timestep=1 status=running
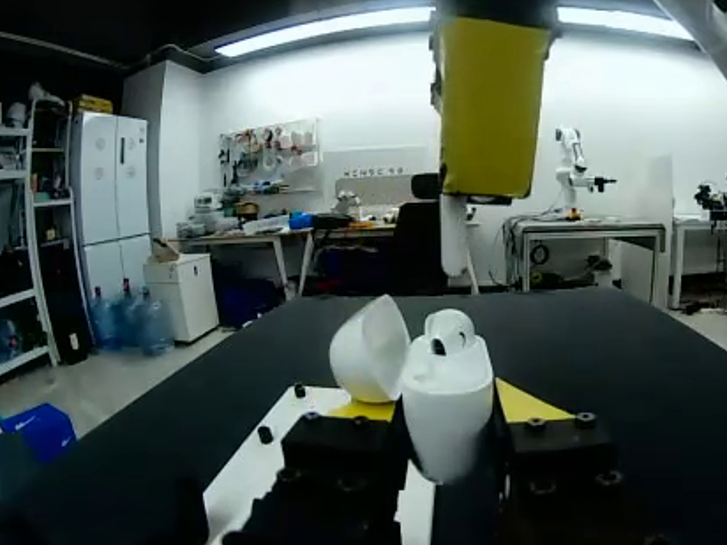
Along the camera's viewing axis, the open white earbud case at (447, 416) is 0.3 feet out.
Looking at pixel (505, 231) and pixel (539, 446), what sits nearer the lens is pixel (539, 446).
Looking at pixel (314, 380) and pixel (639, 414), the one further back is pixel (314, 380).
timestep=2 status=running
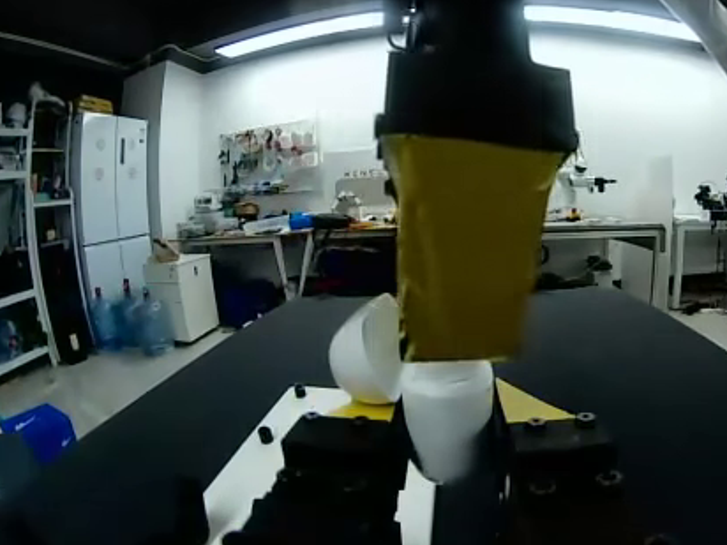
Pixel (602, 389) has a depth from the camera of 1.0 feet.
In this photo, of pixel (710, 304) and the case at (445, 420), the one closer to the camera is the case at (445, 420).
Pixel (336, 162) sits 10.5 feet from the camera.
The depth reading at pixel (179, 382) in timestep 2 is 1.4 feet.
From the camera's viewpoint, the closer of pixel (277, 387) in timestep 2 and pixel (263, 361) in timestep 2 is pixel (277, 387) in timestep 2.
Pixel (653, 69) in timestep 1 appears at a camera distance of 7.3 feet.
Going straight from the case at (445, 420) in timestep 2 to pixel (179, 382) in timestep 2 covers 1.4 feet.
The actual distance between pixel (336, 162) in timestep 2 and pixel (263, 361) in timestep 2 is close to 9.6 feet.
